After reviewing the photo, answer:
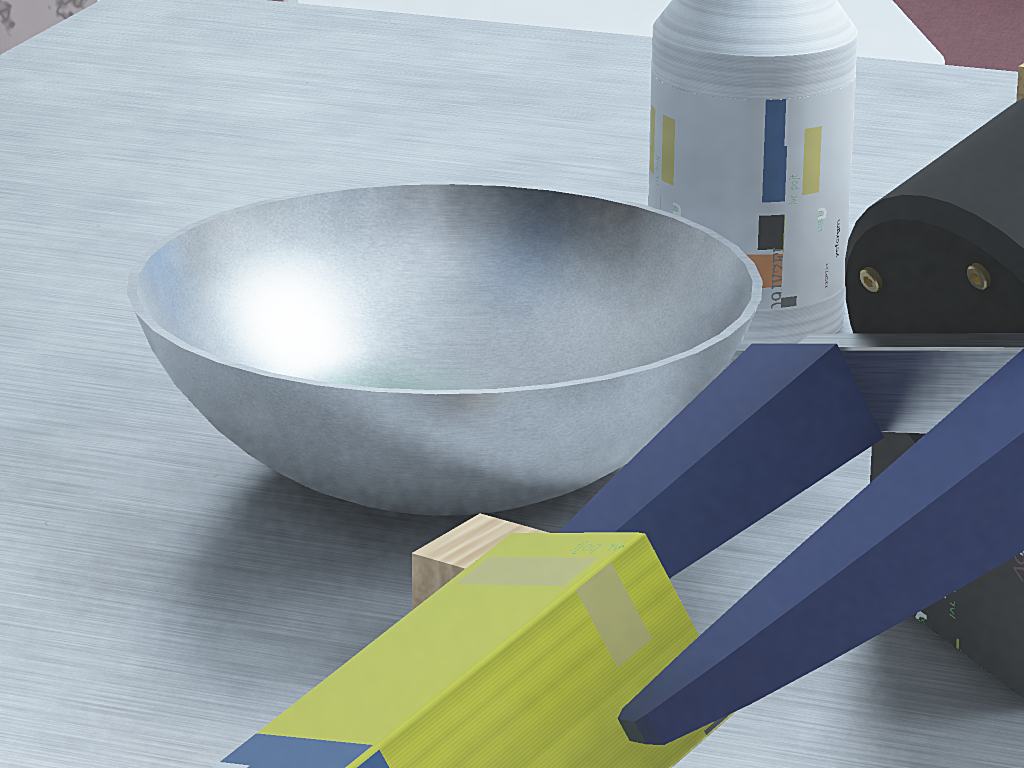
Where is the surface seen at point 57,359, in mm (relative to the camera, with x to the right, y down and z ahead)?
(-151, -8, 1073)

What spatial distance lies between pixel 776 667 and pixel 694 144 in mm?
542

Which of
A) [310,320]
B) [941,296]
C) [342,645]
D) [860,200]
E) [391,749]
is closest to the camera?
[391,749]

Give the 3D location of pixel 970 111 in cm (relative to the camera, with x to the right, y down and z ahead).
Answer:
(19.2, -11.4, 135.1)

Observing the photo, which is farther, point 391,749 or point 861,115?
point 861,115

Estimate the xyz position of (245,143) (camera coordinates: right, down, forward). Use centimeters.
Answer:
(-10.7, -9.7, 130.1)

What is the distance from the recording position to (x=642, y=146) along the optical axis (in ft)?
4.270

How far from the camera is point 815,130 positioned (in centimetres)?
106.3

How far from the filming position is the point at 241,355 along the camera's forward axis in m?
1.014

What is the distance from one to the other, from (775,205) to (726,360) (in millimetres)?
136

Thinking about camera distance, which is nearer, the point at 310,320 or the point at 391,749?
the point at 391,749

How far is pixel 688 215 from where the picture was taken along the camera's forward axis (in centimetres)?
107.6

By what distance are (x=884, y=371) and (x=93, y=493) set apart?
39.6 centimetres

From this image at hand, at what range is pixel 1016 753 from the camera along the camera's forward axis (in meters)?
0.818

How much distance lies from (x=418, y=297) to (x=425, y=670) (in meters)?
0.505

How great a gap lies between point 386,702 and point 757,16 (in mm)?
540

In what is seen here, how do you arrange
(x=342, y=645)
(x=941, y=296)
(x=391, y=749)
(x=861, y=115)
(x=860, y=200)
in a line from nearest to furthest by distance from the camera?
(x=391, y=749), (x=941, y=296), (x=342, y=645), (x=860, y=200), (x=861, y=115)

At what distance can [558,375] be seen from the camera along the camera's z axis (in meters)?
1.034

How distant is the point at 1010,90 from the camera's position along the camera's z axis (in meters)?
1.381

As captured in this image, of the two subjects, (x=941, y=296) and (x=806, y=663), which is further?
(x=941, y=296)

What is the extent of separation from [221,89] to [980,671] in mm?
604

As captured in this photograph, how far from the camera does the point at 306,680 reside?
85.3 centimetres

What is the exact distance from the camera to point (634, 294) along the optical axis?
3.391 feet
